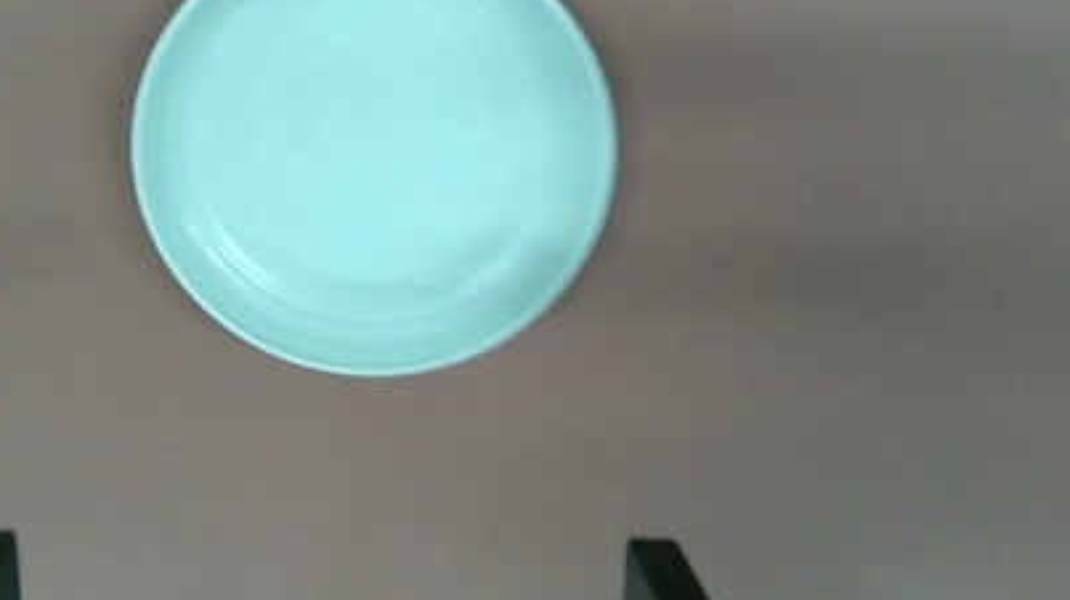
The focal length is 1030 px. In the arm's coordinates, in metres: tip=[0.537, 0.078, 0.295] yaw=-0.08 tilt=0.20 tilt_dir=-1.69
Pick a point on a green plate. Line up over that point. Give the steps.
Green plate: pixel (373, 147)
Going straight down, the gripper lands at: (372, 116)
Offset right in the picture ≈ 0.000 m
Offset up in the picture ≈ -0.014 m
Picture right, in the arm's axes = (cos(yaw), sin(yaw)) = (cos(-0.08), sin(-0.08)) = (0.997, -0.080)
Picture up, in the arm's axes = (-sin(yaw), cos(yaw)) = (0.080, 0.997)
Move = offset right × picture right + offset up × picture up = 0.000 × (0.997, -0.080) + (-0.014) × (0.080, 0.997) = (-0.001, -0.014) m
Goal = tip + move = (0.537, 0.078) + (-0.001, -0.014) = (0.536, 0.064) m
Distance to move = √((-0.001)² + (-0.014)²) = 0.014 m
Lined up before moving (within 0.02 m)? 0.014 < 0.02, so yes
